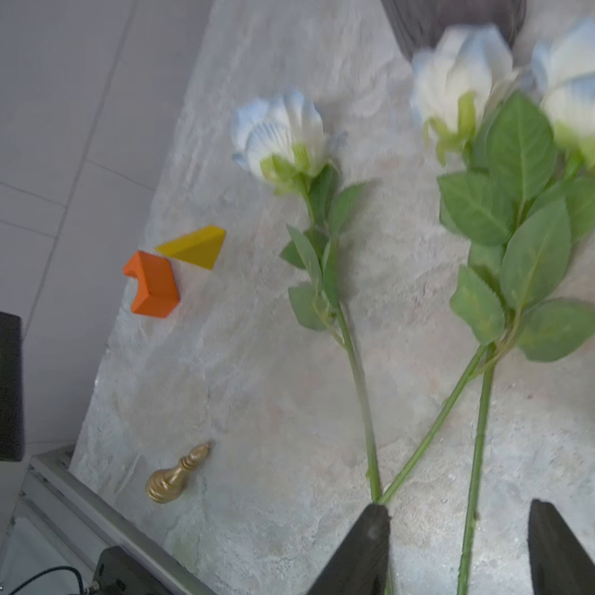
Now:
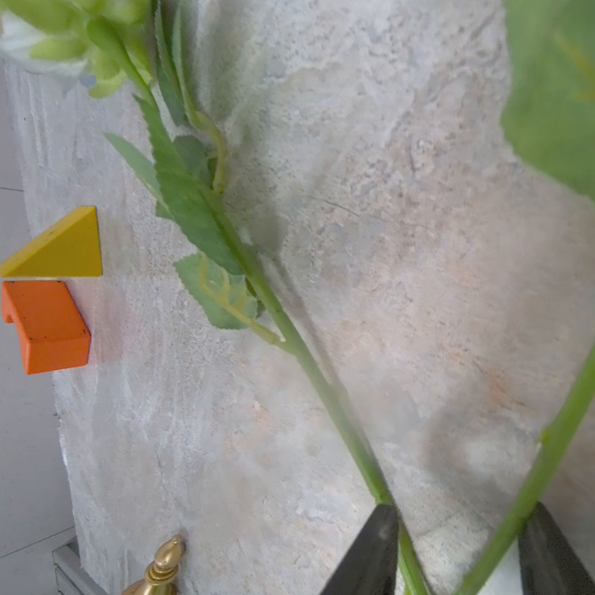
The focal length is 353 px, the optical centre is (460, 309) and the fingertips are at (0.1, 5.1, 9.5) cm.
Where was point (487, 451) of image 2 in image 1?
[422, 410]
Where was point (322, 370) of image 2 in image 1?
[357, 362]
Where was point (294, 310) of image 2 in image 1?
[350, 330]
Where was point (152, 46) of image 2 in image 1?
[315, 186]
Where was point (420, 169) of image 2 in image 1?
[426, 294]
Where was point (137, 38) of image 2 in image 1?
[310, 180]
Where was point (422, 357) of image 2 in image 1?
[405, 367]
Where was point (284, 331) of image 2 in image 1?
[345, 338]
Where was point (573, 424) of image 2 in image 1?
[455, 403]
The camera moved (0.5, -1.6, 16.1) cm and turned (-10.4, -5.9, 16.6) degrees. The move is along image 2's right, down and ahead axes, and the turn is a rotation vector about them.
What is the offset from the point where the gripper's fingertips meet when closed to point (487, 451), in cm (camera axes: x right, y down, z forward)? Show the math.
Match in image 1: (422, 410)
Lens distortion: small
Corrected for the turn = (422, 410) rotated by (10.4, 5.9, -16.6) degrees = (479, 345)
Disparity in y = 345 - 451 = -106 px
Pixels from centre = 345 - 309 = 36 px
Depth = (focal length * move down - pixels from centre * move ahead) / disparity = (353 * (-1.6) - 36 * 16.1) / (-106) = (-564.8 - 579.6) / (-106) = -1144.4 / (-106) = 10.8 cm
Right of the camera ≈ 0.8 cm
Down from the camera ≈ 4.0 cm
From the fingertips = (right, down, depth) - fingertips = (0.8, 4.0, 10.8) - (0.1, 5.1, 9.5) = (0.7, -1.1, 1.3) cm
Is that point where the fingertips would close? no
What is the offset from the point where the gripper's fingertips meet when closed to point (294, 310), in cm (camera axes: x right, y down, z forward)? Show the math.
Match in image 1: (350, 330)
Lens distortion: small
Corrected for the turn = (350, 330) rotated by (10.4, 5.9, -16.6) degrees = (390, 292)
Disparity in x = 390 - 294 = 96 px
Pixels from centre = 390 - 460 = -70 px
Depth = (focal length * move right - pixels from centre * move ahead) / disparity = (353 * 0.5 - (-70) * 16.1) / 96 = (176.5 - (-1127)) / 96 = 1303.5 / 96 = 13.6 cm
Right of the camera = (x - centre x) * depth / focal length = (294 - 460) * 13.6 / 353 = -6.4 cm
Down from the camera = (y - centre y) * depth / focal length = (310 - 309) * 13.6 / 353 = 0.0 cm
From the fingertips = (right, down, depth) - fingertips = (-6.4, 0.0, 13.6) - (0.1, 5.1, 9.5) = (-6.5, -5.1, 4.1) cm
Is that point where the fingertips would close? no
